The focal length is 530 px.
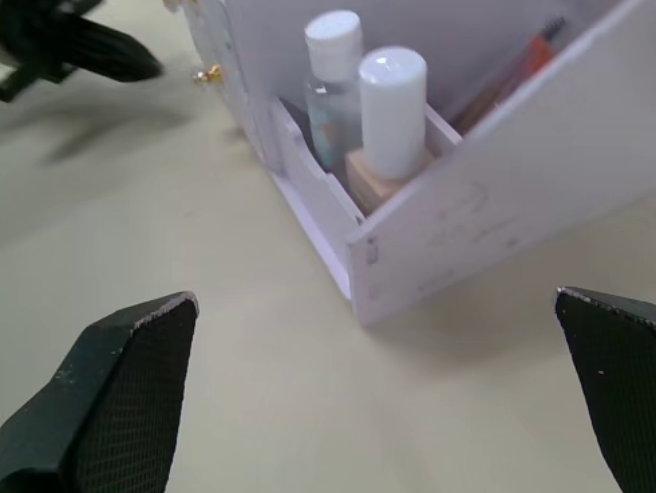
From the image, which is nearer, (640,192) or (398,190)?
(398,190)

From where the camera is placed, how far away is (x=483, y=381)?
0.23m

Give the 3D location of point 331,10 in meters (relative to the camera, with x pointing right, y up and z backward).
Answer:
(0.002, 0.113, -0.256)

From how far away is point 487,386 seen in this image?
0.752 ft

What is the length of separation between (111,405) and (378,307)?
0.636ft

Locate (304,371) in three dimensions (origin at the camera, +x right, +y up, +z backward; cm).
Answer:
(-1.1, -5.8, -24.4)

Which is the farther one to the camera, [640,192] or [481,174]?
[640,192]

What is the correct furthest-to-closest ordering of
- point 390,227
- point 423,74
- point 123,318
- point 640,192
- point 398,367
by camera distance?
point 640,192 > point 398,367 > point 390,227 > point 423,74 > point 123,318

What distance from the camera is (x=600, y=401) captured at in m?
0.09

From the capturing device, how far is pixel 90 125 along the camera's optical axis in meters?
0.38

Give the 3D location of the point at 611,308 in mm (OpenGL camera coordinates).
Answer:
(44, -10, -82)

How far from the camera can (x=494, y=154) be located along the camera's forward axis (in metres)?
0.21

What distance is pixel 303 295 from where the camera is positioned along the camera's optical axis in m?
0.27

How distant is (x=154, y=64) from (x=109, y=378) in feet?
1.10

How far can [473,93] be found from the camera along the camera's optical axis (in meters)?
0.31

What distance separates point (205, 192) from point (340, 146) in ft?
0.40

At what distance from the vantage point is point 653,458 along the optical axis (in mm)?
72

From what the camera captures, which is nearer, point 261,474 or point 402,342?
point 261,474

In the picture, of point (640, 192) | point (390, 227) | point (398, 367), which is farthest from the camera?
point (640, 192)

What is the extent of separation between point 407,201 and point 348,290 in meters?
0.07

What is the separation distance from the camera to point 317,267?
28.2 centimetres

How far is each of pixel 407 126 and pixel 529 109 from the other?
0.05 m

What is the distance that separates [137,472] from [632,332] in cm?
7.2
